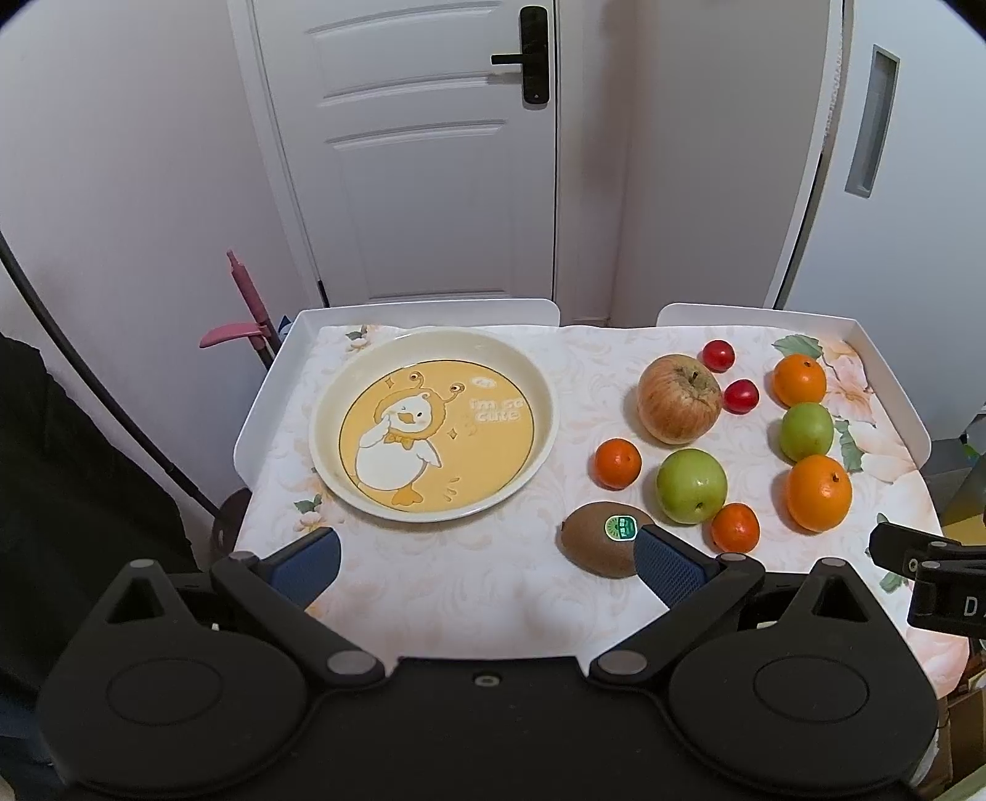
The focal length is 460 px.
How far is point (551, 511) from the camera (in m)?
0.33
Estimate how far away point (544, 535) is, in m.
0.32
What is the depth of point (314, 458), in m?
0.33
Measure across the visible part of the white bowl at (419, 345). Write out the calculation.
Physical size ≈ 19.5 cm
Edges: (315, 467), (550, 384)
Size in the image = √((550 − 315)² + (467 − 384)²) = 249 px
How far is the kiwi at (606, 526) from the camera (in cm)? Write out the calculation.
Physical size ≈ 4.8 cm
Edges: (590, 571), (615, 502)
Size in the image = √((615 − 590)² + (571 − 502)²) = 73 px
Distance = focal length × physical size ÷ size in the image = 460 × 4.8 ÷ 73 = 30.2 cm
